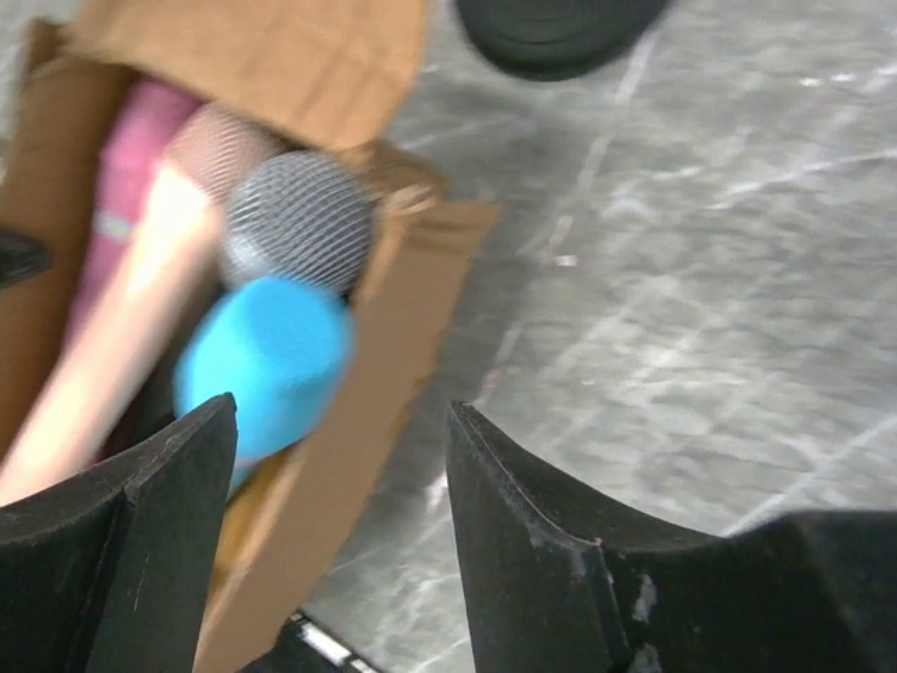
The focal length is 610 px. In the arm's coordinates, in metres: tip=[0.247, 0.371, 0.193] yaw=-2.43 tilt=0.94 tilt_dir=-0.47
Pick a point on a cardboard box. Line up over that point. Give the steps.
Cardboard box: pixel (297, 505)
Spot straight below the gripper: (517, 362)
Offset right in the picture ≈ -0.056 m
Offset up in the picture ≈ -0.050 m
Picture right, in the arm's axes = (cos(yaw), sin(yaw)) = (cos(-2.43), sin(-2.43)) = (-0.757, -0.653)
Picture up, in the arm's axes = (-sin(yaw), cos(yaw)) = (0.653, -0.757)
Move = offset right × picture right + offset up × picture up = -0.056 × (-0.757, -0.653) + (-0.050) × (0.653, -0.757) = (0.010, 0.074) m
New position = tip + move = (0.247, 0.371) + (0.010, 0.074) = (0.257, 0.445) m
Distance to move = √(0.010² + 0.074²) = 0.075 m
Lined up before the move (within 0.02 m)? 0.075 ≥ 0.02, so no
